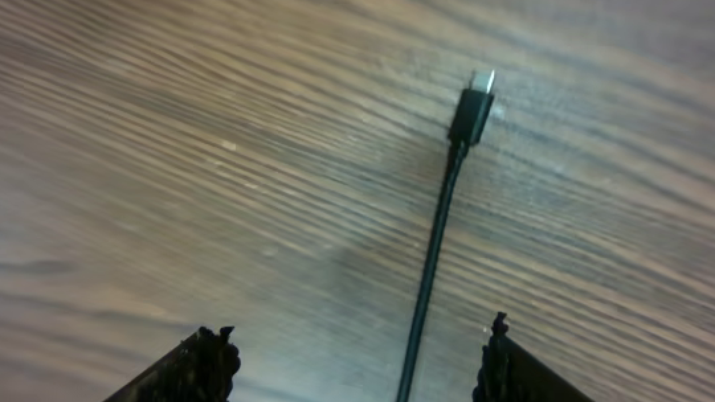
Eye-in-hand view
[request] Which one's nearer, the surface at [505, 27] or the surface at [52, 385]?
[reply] The surface at [505, 27].
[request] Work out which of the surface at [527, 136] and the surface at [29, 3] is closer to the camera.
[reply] The surface at [527, 136].
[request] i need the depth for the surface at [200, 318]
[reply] 7.6 inches.
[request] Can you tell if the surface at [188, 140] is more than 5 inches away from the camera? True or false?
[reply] True.
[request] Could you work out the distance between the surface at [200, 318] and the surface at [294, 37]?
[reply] 5.1 inches.
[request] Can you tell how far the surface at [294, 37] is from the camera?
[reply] 7.0 inches.
